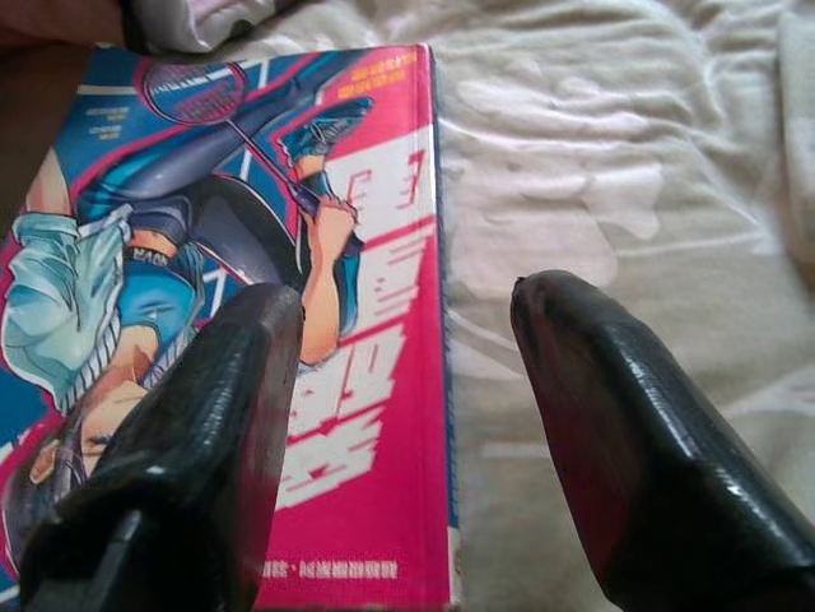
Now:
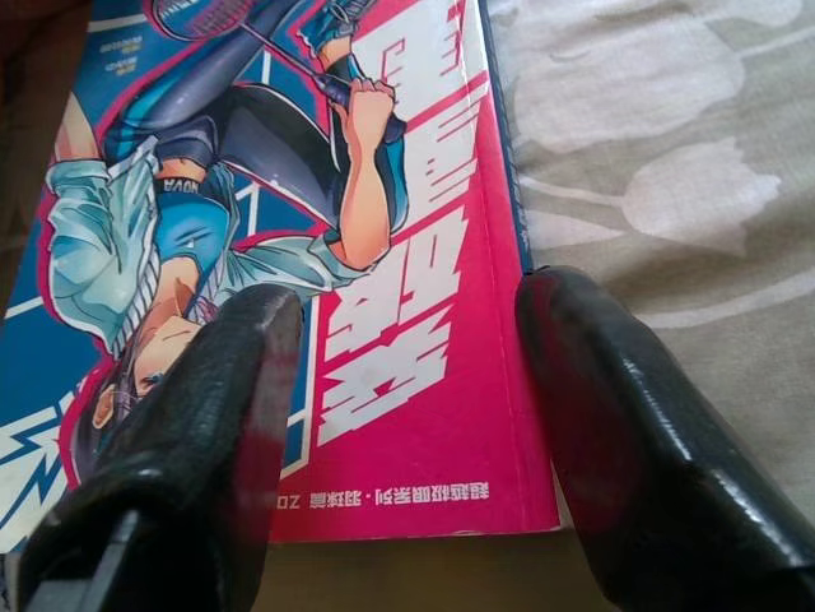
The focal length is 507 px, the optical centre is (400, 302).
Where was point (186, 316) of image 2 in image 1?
[141, 383]
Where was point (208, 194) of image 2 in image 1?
[176, 270]
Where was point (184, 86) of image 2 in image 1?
[164, 163]
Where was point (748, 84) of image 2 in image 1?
[618, 278]
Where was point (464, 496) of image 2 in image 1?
[375, 574]
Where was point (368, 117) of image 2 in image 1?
[332, 231]
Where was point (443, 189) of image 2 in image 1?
[388, 306]
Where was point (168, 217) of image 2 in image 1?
[134, 285]
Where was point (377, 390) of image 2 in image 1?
[312, 474]
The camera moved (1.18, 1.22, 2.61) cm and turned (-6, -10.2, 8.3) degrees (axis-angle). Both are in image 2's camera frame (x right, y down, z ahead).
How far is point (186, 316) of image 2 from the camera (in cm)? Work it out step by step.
Match in image 1: (141, 383)
Lens distortion: small
Without the rotation = (141, 383) rotated by (6, 10.2, -8.3) degrees = (258, 353)
Parallax in x = 258 − 186 = 72 px
Pixels from centre = 258 − 400 = -142 px
Depth = (focal length × move right − pixels from centre × move ahead) ÷ parallax = (507 × 1.18 − (-142) × 2.61) ÷ 72 = (598.26 − (-370.62)) ÷ 72 = 968.88 ÷ 72 = 13.5 cm
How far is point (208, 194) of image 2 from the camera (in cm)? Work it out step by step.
Match in image 1: (176, 270)
Lens distortion: small
Without the rotation = (176, 270) rotated by (6, 10.2, -8.3) degrees = (270, 245)
Parallax in x = 270 − 208 = 62 px
Pixels from centre = 270 − 400 = -130 px
Depth = (focal length × move right − pixels from centre × move ahead) ÷ parallax = (507 × 1.18 − (-130) × 2.61) ÷ 62 = (598.26 − (-339.3)) ÷ 62 = 937.56 ÷ 62 = 15.1 cm
